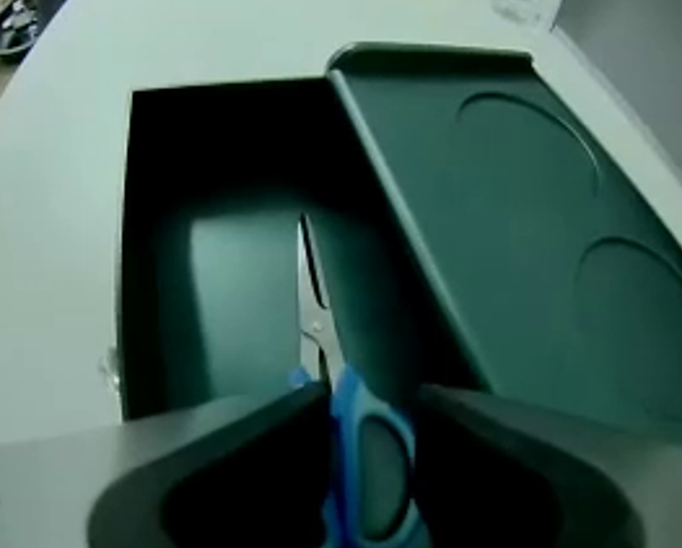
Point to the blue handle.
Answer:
(351,484)

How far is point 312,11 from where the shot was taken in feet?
1.103

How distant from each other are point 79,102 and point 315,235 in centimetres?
19.1

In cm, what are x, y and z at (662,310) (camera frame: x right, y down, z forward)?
(14.1, 2.2, 14.3)

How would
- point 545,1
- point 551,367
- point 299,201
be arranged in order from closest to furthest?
point 551,367
point 299,201
point 545,1

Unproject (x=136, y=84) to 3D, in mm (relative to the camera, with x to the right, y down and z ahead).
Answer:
(-151, -130, 246)

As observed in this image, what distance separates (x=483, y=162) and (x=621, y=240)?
7.7 centimetres

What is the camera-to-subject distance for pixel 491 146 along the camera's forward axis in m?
0.171

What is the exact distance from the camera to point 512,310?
132 millimetres

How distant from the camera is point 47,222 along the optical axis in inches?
7.41

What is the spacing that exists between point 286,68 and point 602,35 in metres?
0.392

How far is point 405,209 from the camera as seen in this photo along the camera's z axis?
0.145 m

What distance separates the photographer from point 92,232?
0.630 ft

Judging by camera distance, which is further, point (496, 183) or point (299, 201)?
point (299, 201)

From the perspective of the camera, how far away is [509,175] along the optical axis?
0.164m

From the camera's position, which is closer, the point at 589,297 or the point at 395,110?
the point at 589,297

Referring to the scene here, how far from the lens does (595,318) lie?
0.446 ft

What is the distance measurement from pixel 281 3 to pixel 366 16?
91 mm
